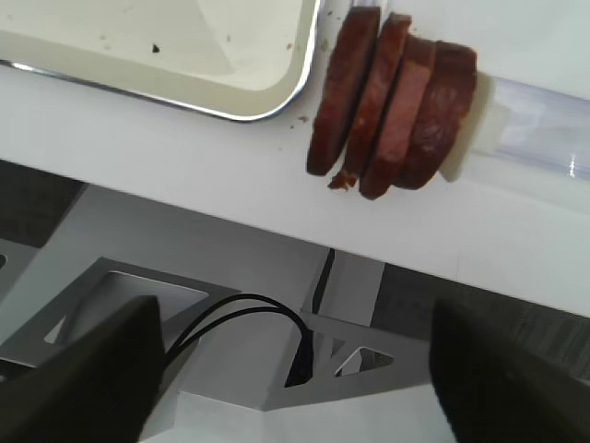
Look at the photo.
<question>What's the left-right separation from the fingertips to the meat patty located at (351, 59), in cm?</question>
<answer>right by 1.8</answer>
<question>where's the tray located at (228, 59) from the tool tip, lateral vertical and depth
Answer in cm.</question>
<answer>left by 3.2, up by 6.1, forward by 12.4</answer>
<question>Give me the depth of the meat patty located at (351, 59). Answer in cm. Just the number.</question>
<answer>14.4</answer>
